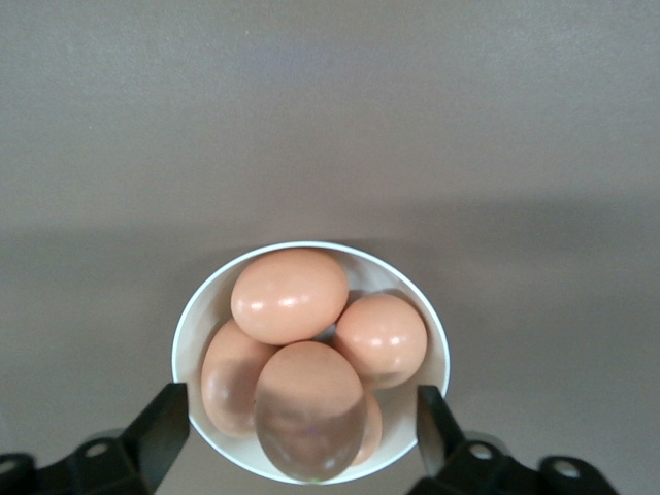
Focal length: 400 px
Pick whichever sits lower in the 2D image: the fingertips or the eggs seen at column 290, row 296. the fingertips
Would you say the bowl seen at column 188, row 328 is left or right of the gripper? left
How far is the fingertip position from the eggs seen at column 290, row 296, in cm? 4 centimeters
